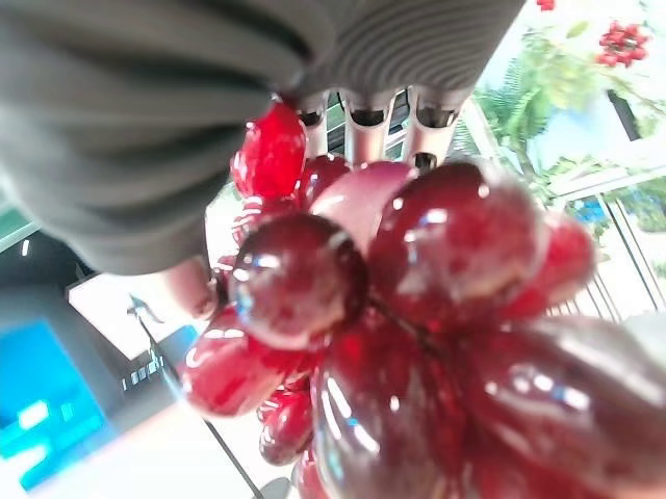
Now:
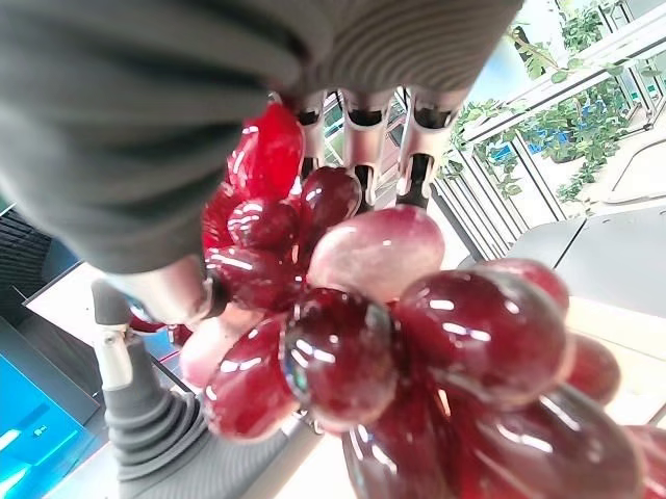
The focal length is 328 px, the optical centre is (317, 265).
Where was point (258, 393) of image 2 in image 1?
moved
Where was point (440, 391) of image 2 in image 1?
moved
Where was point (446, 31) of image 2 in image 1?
on the gripper
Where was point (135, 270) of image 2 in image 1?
on the gripper
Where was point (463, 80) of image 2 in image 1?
on the gripper
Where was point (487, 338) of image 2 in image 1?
moved
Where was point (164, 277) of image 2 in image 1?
on the gripper
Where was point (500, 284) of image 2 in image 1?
moved
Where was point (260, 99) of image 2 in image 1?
on the gripper
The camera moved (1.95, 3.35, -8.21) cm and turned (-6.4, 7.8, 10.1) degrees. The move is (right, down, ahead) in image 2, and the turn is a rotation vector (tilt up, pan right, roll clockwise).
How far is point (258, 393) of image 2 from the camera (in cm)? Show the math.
Match in image 1: it moved, so can't triangulate
Depth by eye ≈ 8.6 cm
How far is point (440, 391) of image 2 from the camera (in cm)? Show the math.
Match in image 1: it moved, so can't triangulate
Depth by eye ≈ 6.7 cm
